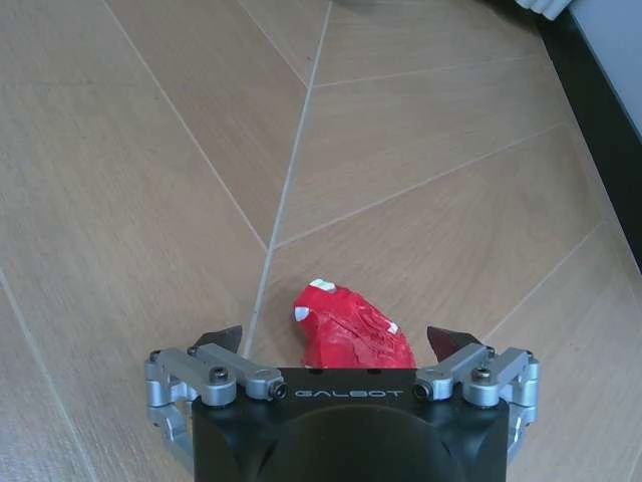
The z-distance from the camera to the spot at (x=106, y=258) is 0.23 metres.
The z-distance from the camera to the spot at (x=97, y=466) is 0.18 metres.
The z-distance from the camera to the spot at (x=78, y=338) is 0.20 metres.
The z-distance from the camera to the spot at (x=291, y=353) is 0.24 metres.
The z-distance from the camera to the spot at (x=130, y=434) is 0.19 metres.
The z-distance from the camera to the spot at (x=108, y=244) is 0.23 metres.
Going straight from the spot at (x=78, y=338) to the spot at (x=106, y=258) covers 0.05 metres.
